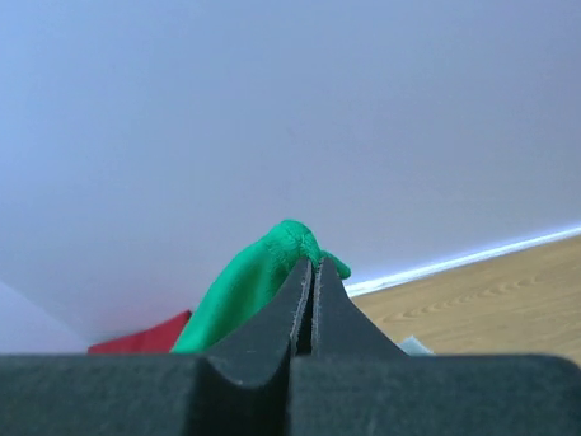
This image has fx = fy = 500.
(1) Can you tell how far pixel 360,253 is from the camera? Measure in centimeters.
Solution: About 81.6 cm
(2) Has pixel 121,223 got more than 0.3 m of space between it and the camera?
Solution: Yes
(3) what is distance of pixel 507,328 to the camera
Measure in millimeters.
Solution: About 668 mm
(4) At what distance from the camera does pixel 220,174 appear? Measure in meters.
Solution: About 0.729 m
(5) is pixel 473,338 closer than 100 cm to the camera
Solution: Yes
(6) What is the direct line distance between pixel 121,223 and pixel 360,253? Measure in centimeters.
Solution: About 38.9 cm
